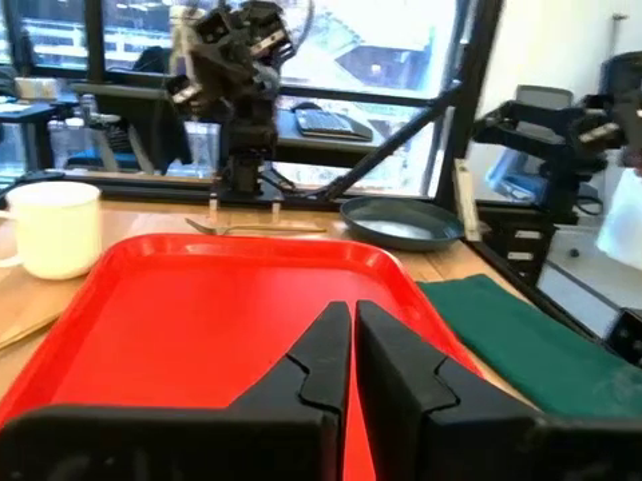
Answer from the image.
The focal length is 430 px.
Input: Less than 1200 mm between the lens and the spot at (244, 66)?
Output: yep
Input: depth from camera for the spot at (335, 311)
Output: 97 mm
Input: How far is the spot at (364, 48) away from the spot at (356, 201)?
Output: 2884 mm
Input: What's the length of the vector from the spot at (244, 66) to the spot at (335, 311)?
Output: 513 mm
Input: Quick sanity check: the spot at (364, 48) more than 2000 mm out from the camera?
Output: yep
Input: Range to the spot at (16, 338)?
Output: 362 mm
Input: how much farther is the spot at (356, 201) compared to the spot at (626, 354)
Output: 343 mm
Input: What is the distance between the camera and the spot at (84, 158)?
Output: 2324 mm
